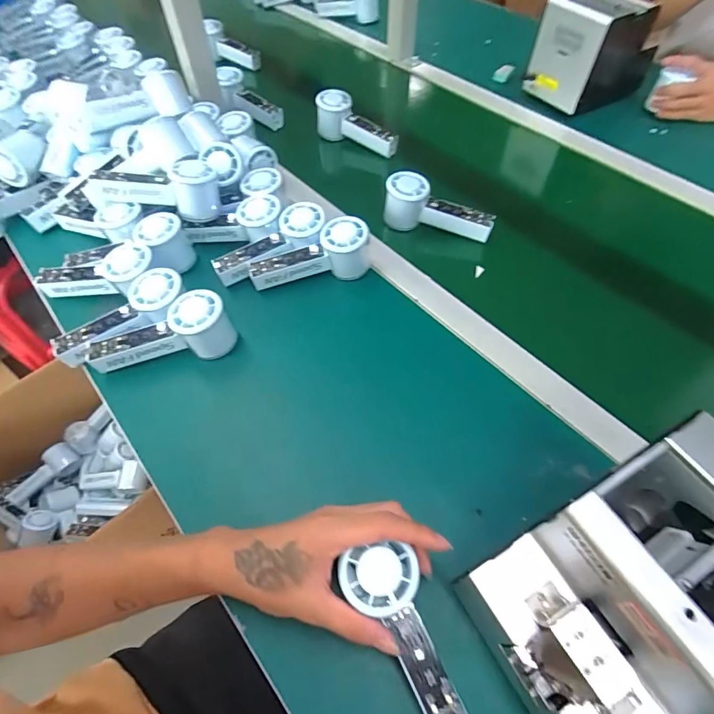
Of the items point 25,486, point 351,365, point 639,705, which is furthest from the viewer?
point 25,486

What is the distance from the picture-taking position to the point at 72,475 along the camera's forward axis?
3.096 feet

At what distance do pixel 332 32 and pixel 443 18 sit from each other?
0.894ft

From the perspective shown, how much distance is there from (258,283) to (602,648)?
0.464 m

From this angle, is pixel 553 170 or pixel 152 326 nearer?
pixel 152 326

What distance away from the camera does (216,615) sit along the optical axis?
49.7 cm

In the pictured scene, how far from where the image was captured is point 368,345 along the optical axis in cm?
52.3

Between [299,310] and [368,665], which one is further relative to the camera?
[299,310]

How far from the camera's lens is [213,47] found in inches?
34.99

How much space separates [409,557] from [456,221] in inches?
16.97

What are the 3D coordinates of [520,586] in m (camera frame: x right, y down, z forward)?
(0.109, 0.153, 0.279)

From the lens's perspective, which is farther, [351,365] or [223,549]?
[351,365]

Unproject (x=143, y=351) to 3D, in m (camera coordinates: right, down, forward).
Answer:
(-0.230, -0.006, 0.451)

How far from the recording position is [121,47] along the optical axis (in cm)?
82.2

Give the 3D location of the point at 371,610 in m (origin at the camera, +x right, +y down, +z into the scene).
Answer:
(0.010, 0.177, 0.292)

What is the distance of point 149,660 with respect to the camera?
0.460 metres

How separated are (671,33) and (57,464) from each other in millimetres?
1595

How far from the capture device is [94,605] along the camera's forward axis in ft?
1.057

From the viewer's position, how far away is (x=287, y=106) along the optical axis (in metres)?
0.929

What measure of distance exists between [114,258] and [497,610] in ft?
1.712

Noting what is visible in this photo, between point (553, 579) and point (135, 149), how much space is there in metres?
0.666

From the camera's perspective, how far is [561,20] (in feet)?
2.201

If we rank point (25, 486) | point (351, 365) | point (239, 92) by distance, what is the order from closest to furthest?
point (351, 365), point (239, 92), point (25, 486)
